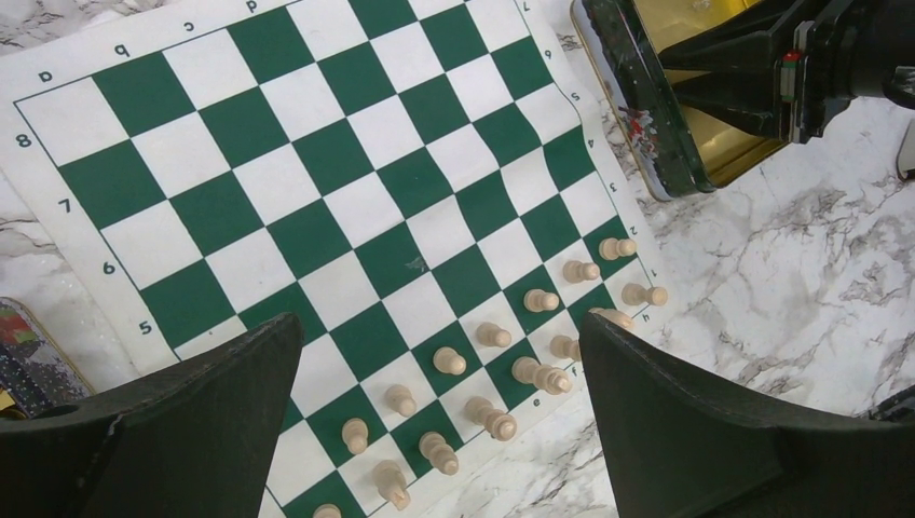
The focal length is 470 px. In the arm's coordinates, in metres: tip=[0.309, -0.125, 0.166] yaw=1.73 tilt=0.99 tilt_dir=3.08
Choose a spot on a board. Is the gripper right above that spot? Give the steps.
Board: at (331, 161)
Spot straight below the gripper: (370, 314)
Error right in the image ≈ -0.027 m
Error up in the image ≈ 0.092 m
Image right, in the arm's axes = (cos(yaw), sin(yaw)) = (cos(1.73), sin(1.73)) = (-0.159, 0.987)
Image up, in the arm's axes = (-sin(yaw), cos(yaw)) = (-0.987, -0.159)
Move = error right × image right + error up × image up = -0.027 × (-0.159, 0.987) + 0.092 × (-0.987, -0.159) = (-0.087, -0.041) m
Goal = tip + move = (0.309, -0.125) + (-0.087, -0.041) = (0.222, -0.166) m
Length of the move = √((-0.087)² + (-0.041)²) = 0.096 m
Lined up (within 0.02 m)? 0.096 ≥ 0.02, so no
